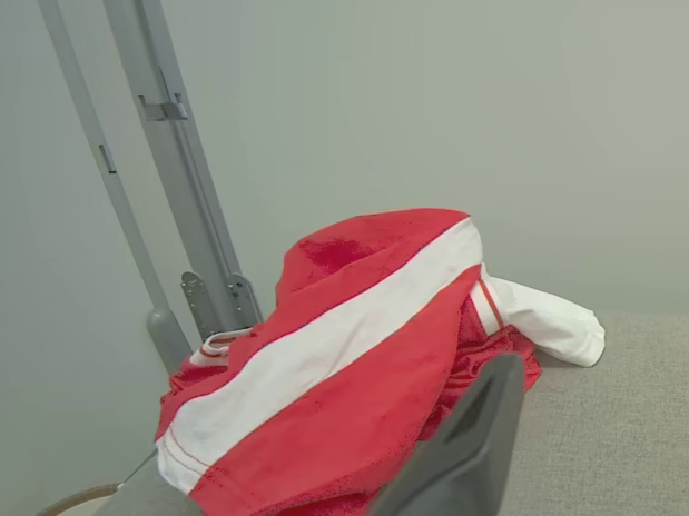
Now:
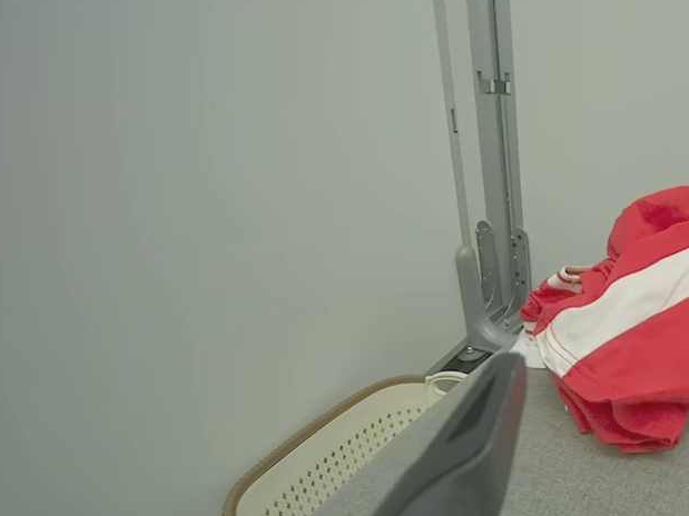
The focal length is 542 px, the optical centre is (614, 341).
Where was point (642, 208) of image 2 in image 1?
[308, 249]
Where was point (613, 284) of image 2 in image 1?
[256, 355]
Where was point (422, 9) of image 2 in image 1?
[28, 26]
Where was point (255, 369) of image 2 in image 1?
out of view
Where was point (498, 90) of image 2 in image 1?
[169, 115]
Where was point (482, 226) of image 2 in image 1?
[188, 278]
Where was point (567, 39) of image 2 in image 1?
[245, 51]
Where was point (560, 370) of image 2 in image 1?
[185, 485]
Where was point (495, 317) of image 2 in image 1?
hidden
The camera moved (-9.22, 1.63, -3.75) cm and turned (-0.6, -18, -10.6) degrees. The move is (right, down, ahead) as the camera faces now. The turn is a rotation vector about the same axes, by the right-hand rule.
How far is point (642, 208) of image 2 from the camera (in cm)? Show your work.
In image 1: (308, 249)
Lens distortion: small
Corrected for the turn = (308, 249) rotated by (0.6, 18, 10.6) degrees = (522, 219)
Shift in x = 522 - 642 = -120 px
Pixels from centre = 522 - 614 = -92 px
Depth = (focal length * move right - pixels from centre * move ahead) / shift = (542 * (-9.22) - (-92) * (-3.75)) / (-120) = (-4997.24 - 345) / (-120) = -5342.24 / (-120) = 44.5 cm
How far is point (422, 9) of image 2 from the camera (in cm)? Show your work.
In image 1: (28, 26)
Lens distortion: too large to triangulate
Depth by eye: about 67.4 cm
